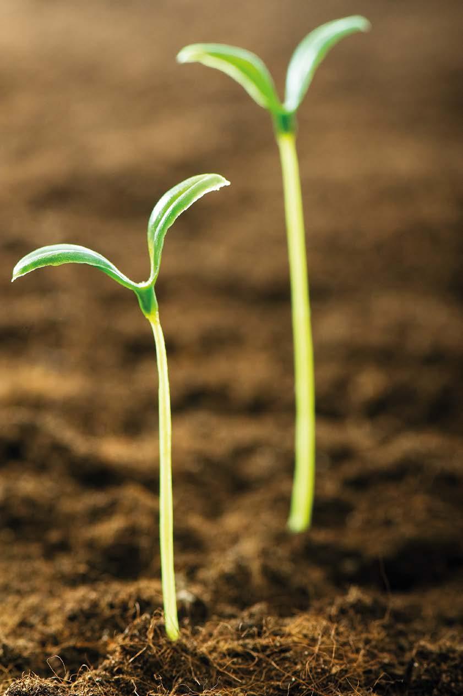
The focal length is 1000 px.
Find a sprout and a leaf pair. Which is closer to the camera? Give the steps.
Sprout: pixel (295, 221), depth ≈ 17.5 cm
Leaf pair: pixel (154, 235), depth ≈ 13.5 cm
Depths: 13.5 < 17.5
Closer: leaf pair
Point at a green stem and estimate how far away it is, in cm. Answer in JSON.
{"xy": [298, 340], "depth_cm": 18.2}
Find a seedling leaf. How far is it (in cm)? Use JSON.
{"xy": [68, 257], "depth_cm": 13.4}
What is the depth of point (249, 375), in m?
0.24
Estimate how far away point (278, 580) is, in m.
0.17
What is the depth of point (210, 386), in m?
0.24
